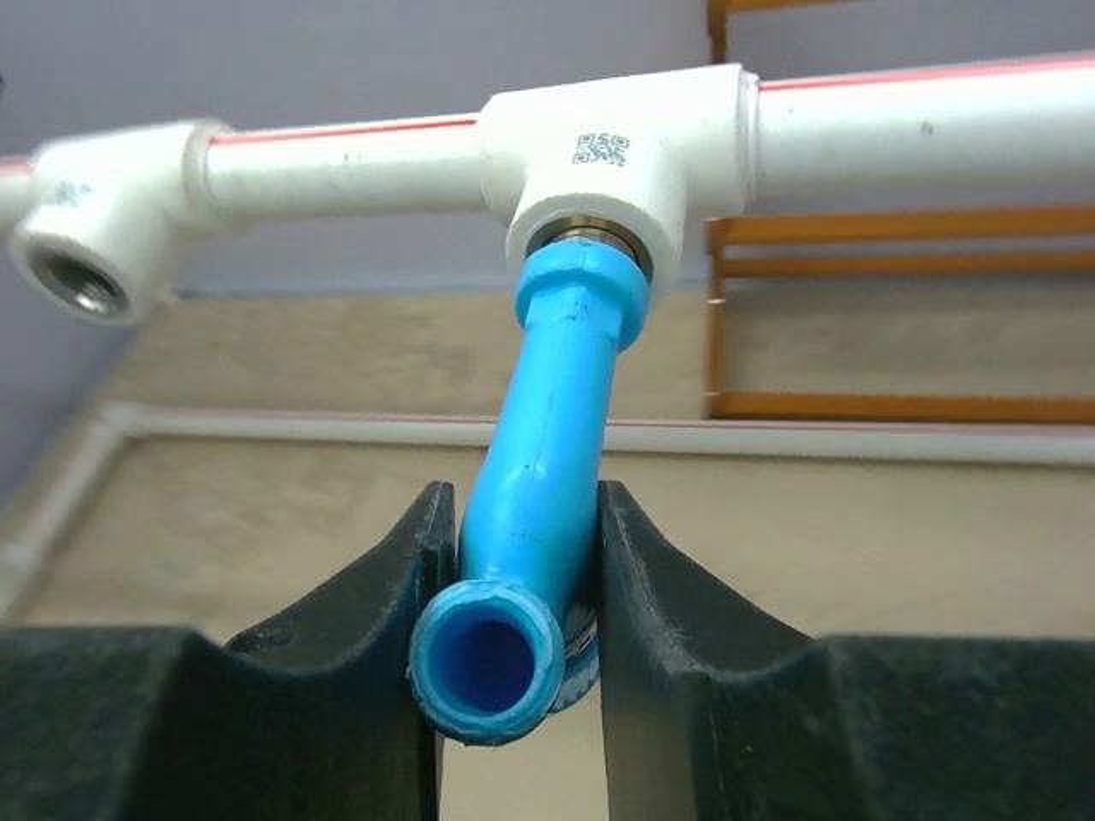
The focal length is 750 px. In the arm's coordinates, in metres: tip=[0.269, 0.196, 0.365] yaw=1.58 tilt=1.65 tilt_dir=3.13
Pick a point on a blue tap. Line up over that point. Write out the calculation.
Blue tap: pixel (548, 428)
Going straight down, the gripper lands at: (526, 498)
Offset right in the picture: about 0.011 m
Offset up in the picture: about -0.006 m (measured parallel to the ground, though from here the point appears above the landing spot)
Picture right, in the arm's axes = (cos(yaw), sin(yaw)) = (cos(1.58), sin(1.58)) = (-0.009, 1.000)
Picture up, in the arm's axes = (-sin(yaw), cos(yaw)) = (-1.000, -0.009)
Move = offset right * picture right + offset up * picture up = 0.011 * (-0.009, 1.000) + (-0.006) * (-1.000, -0.009) = (0.006, 0.011) m
New position = tip + move = (0.269, 0.196) + (0.006, 0.011) = (0.275, 0.207) m
Length of the move = sqrt(0.006^2 + 0.011^2) = 0.013 m
Lined up before moving (within 0.02 m)? 0.013 < 0.02, so yes
